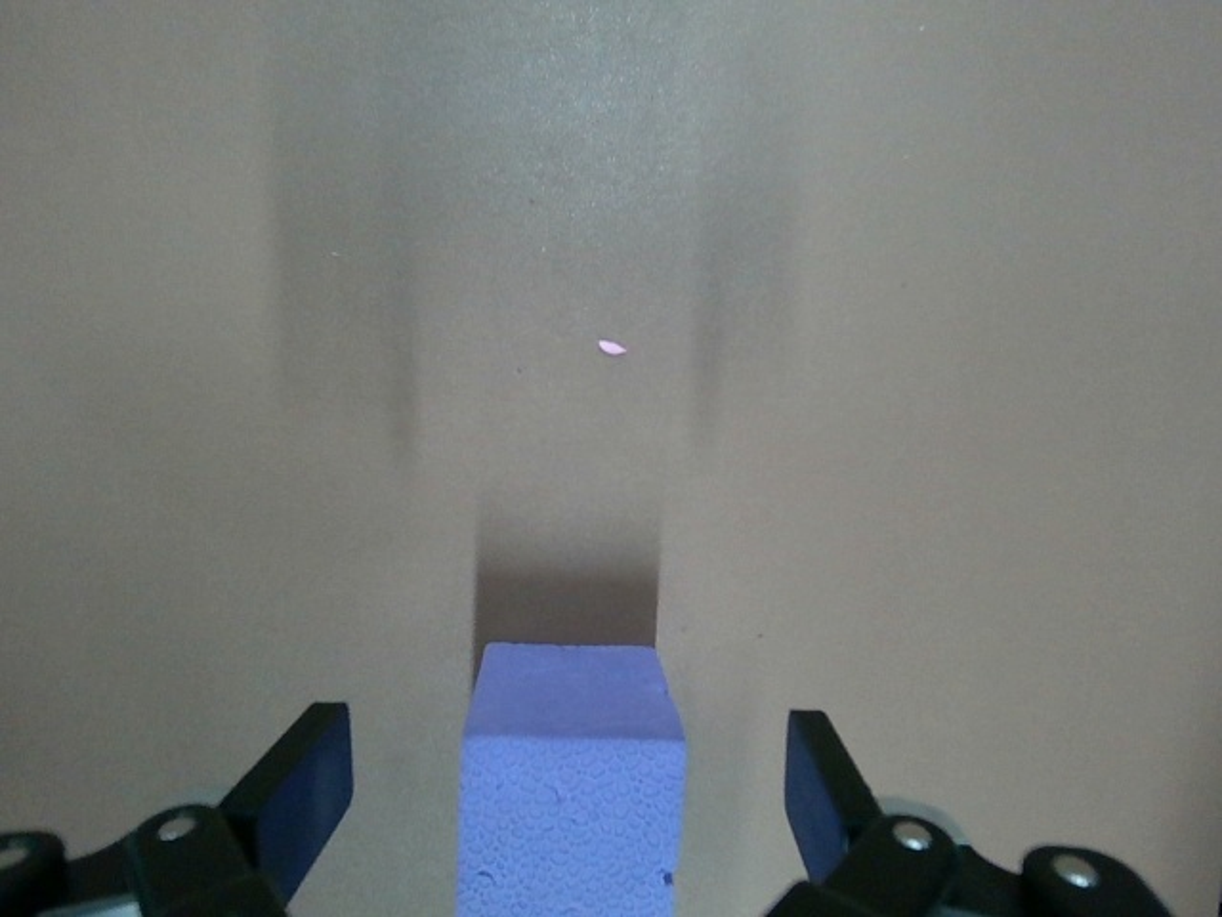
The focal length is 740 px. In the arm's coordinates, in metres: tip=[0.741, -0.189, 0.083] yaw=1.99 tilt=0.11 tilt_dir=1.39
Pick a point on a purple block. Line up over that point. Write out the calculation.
Purple block: at (575, 749)
Going straight down, the gripper lands at: (563, 612)
Error right in the image ≈ 0.002 m
Error up in the image ≈ -0.015 m
Image right, in the arm's axes = (cos(yaw), sin(yaw)) = (cos(1.99), sin(1.99)) = (-0.407, 0.913)
Image up, in the arm's axes = (-sin(yaw), cos(yaw)) = (-0.913, -0.407)
Move = error right × image right + error up × image up = 0.002 × (-0.407, 0.913) + (-0.015) × (-0.913, -0.407) = (0.013, 0.008) m
Goal = tip + move = (0.741, -0.189) + (0.013, 0.008) = (0.754, -0.181) m
Length of the move = √(0.013² + 0.008²) = 0.015 m
Lined up before moving (within 0.02 m)? 0.015 < 0.02, so yes
